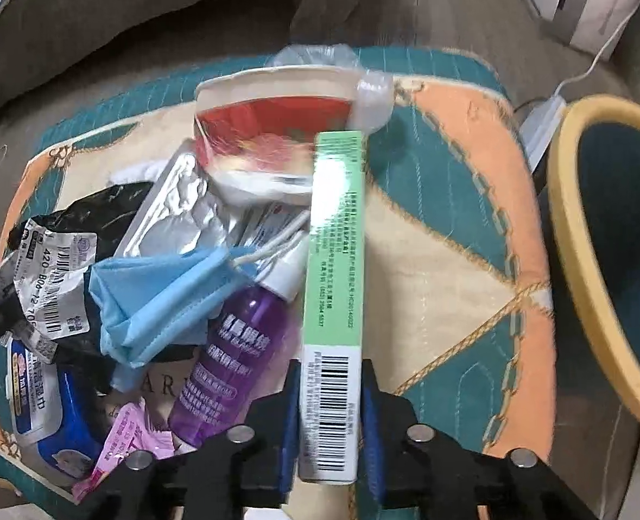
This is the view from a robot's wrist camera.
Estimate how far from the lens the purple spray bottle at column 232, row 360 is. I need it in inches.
About 5.9 inches
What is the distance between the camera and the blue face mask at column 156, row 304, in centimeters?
About 14.2 centimeters
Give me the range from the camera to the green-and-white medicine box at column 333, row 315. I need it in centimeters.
About 10.1 centimeters
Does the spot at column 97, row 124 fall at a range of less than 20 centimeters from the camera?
No
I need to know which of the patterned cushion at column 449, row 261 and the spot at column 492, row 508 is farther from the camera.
The patterned cushion at column 449, row 261
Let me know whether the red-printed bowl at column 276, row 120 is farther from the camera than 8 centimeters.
Yes
